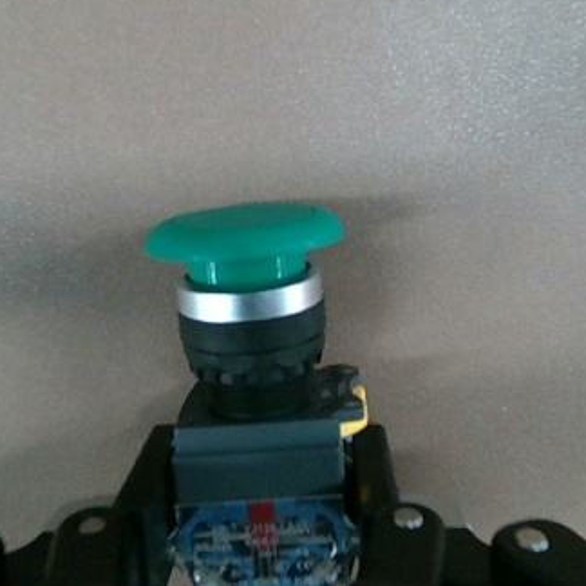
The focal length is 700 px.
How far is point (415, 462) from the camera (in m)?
0.16
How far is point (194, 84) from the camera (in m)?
0.16
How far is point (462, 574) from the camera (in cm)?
10.9
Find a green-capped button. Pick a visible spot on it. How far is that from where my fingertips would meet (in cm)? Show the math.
Where the fingertips would meet: at (267, 462), depth ≈ 16.4 cm
Green-capped button: at (239, 248), depth ≈ 12.9 cm
Ahead = object depth - fingertip depth = 12.9 - 16.4 = -3.5 cm
Right of the fingertips ≈ -0.3 cm
Down from the fingertips ≈ -5.2 cm
Distance = √(ahead² + right² + down²) = √((-3.5)² + (-0.3)² + (-5.2)²) = 6.3 cm
